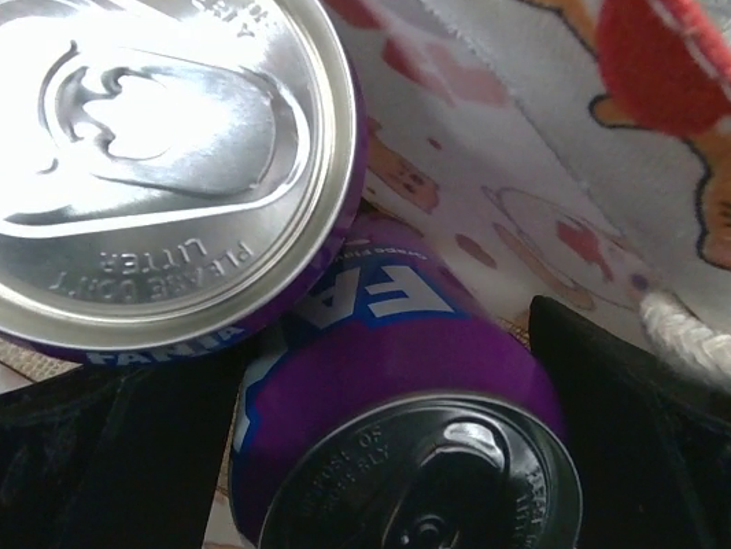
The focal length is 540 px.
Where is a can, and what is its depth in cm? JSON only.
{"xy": [399, 428], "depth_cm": 8.0}
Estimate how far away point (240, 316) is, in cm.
7.2
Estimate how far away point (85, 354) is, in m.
0.07
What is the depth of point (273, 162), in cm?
7.1
